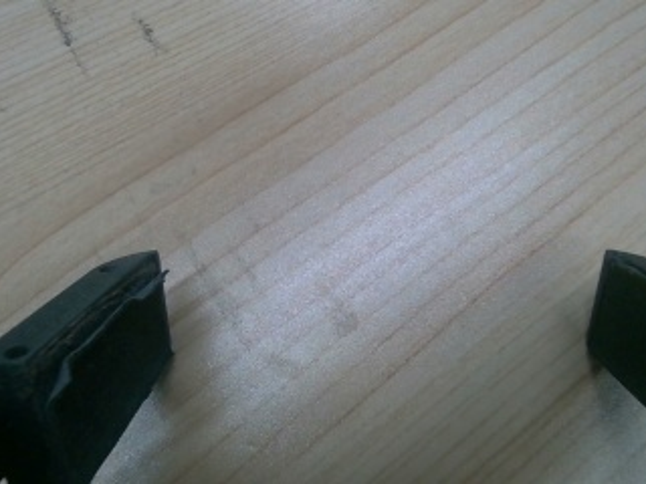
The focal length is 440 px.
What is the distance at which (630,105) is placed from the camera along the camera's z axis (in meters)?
0.12

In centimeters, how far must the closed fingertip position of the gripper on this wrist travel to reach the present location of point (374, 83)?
5.2

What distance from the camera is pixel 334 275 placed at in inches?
4.07

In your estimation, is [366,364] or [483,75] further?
[483,75]

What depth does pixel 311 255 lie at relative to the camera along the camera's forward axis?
10.5 cm

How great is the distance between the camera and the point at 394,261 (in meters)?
0.10

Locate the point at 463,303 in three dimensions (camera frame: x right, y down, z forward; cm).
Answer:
(3.3, 1.4, 10.1)

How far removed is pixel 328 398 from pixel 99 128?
9.2 centimetres

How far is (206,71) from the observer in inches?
4.89

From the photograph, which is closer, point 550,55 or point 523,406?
point 523,406

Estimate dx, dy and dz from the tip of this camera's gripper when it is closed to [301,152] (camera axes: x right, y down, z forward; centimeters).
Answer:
(-1.7, -3.1, 0.1)

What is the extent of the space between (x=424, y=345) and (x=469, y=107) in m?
0.07

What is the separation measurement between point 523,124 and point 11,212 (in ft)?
0.44

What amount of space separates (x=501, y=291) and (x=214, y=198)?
73 millimetres

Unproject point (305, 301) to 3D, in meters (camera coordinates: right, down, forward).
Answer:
(-0.004, 0.014, 0.101)

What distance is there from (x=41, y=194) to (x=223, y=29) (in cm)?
6.8

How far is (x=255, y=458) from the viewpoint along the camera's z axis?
0.300 feet

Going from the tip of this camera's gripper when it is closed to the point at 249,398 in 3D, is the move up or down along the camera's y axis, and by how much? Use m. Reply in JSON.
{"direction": "down", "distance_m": 0.026}

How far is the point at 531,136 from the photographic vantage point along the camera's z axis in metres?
0.12

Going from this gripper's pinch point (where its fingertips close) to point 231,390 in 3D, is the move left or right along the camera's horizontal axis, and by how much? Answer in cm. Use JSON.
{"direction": "left", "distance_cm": 3.1}

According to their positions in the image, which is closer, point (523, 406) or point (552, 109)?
point (523, 406)

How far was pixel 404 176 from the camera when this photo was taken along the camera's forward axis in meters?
0.11

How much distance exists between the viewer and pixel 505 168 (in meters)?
0.11

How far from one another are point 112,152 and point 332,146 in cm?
5.8

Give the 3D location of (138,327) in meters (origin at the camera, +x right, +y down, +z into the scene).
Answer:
(-0.032, 0.015, 0.076)
